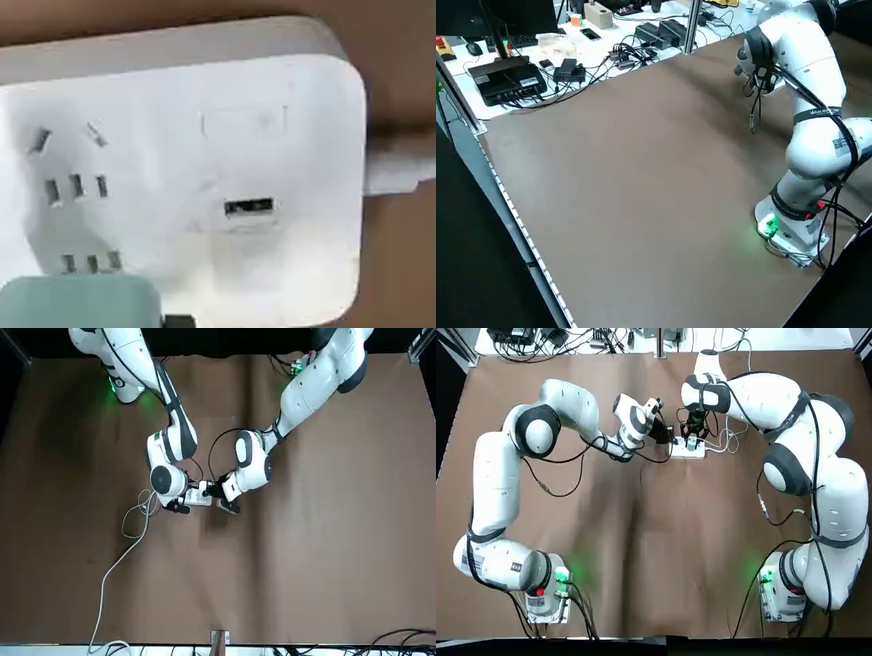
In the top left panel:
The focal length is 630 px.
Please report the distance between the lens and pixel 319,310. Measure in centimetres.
19.0 cm

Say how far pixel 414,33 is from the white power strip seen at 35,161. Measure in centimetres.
10.8 cm

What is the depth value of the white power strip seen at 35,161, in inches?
6.1 in

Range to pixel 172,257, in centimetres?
17.5 cm

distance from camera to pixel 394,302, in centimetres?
23.2 cm

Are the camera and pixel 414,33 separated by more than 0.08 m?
Yes

